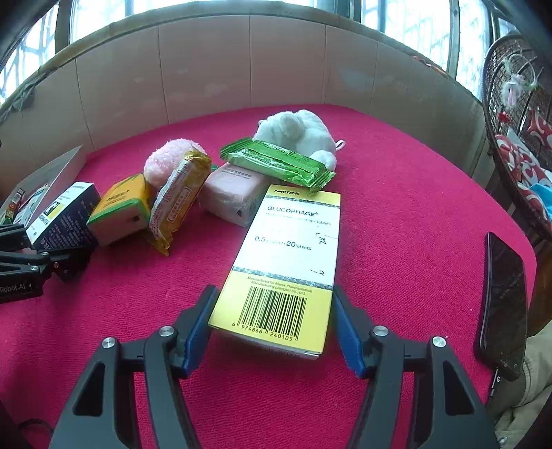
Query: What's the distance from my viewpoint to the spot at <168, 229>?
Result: 0.145 meters
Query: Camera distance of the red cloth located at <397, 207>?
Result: 0.185 meters
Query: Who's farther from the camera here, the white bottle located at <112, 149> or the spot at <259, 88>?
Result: I can't spot any white bottle.
